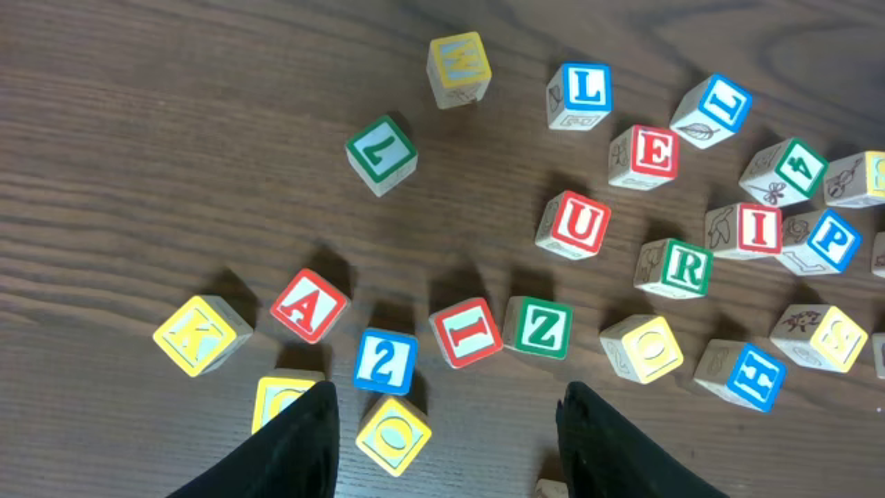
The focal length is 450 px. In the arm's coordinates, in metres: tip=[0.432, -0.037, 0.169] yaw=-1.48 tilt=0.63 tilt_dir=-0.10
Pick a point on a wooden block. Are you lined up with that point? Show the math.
Wooden block: pixel (819, 338)
Where the gripper would land if it went straight down: (404, 356)
Offset right in the image ≈ 0.248 m
Offset up in the image ≈ 0.012 m
Image right, in the arm's axes = (cos(yaw), sin(yaw)) = (cos(-1.48), sin(-1.48)) = (0.091, -0.996)
Image up, in the arm's axes = (-sin(yaw), cos(yaw)) = (0.996, 0.091)
Move = offset right × image right + offset up × image up = 0.248 × (0.091, -0.996) + 0.012 × (0.996, 0.091) = (0.035, -0.246) m
Target = tip + move = (0.432, -0.037) + (0.035, -0.246) = (0.467, -0.283) m
Distance to move = √(0.035² + (-0.246)²) = 0.248 m
Lined up (within 0.02 m)? 0.248 ≥ 0.02, so no
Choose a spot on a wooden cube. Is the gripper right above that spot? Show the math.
Wooden cube: pixel (640, 345)
Where the gripper would land if it went straight down: (404, 356)
Offset right in the image ≈ 0.132 m
Offset up in the image ≈ 0.007 m
Image right, in the arm's axes = (cos(yaw), sin(yaw)) = (cos(-1.48), sin(-1.48)) = (0.091, -0.996)
Image up, in the arm's axes = (-sin(yaw), cos(yaw)) = (0.996, 0.091)
Move = offset right × image right + offset up × image up = 0.132 × (0.091, -0.996) + 0.007 × (0.996, 0.091) = (0.019, -0.131) m
Target = tip + move = (0.432, -0.037) + (0.019, -0.131) = (0.451, -0.168) m
Distance to move = √(0.019² + (-0.131)²) = 0.132 m
Lined up (within 0.02 m)? 0.132 ≥ 0.02, so no
